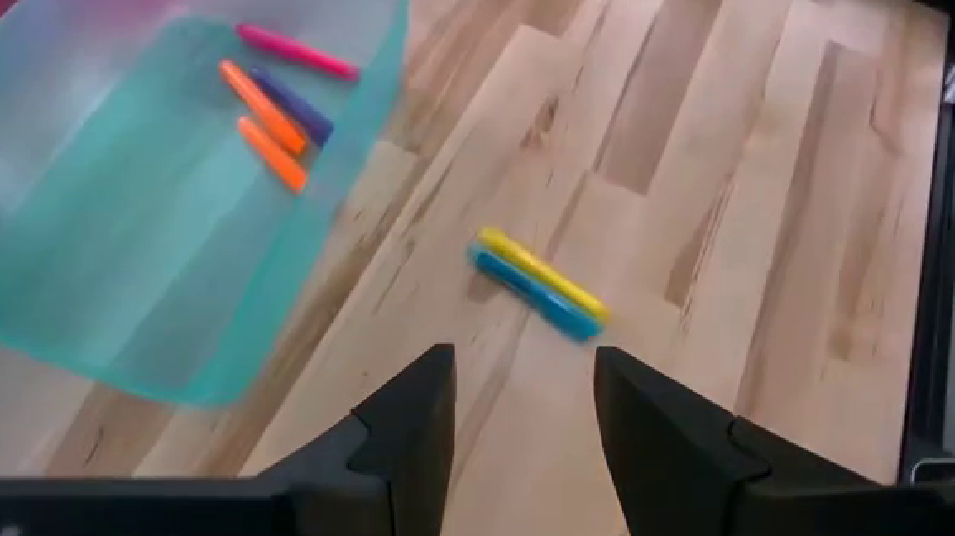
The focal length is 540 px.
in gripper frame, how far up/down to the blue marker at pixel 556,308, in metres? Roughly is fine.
down 0.06 metres
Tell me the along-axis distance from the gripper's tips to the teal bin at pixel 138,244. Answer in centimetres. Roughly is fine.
19 centimetres
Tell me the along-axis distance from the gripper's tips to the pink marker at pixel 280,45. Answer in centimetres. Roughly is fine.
29 centimetres
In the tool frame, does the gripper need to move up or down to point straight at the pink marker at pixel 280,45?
up
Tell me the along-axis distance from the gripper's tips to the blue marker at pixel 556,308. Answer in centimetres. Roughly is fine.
18 centimetres
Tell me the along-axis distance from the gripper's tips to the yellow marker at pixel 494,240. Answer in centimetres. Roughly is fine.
21 centimetres
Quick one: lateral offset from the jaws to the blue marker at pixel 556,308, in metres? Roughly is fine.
right 0.03 metres
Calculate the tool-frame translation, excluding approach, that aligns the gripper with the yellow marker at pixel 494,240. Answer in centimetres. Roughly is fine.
left 1 centimetre and down 3 centimetres
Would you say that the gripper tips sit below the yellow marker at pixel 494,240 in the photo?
yes
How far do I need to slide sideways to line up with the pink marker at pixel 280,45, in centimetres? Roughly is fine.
left 15 centimetres
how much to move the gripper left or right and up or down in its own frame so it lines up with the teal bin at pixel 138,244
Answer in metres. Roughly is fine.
left 0.21 metres, down 0.03 metres
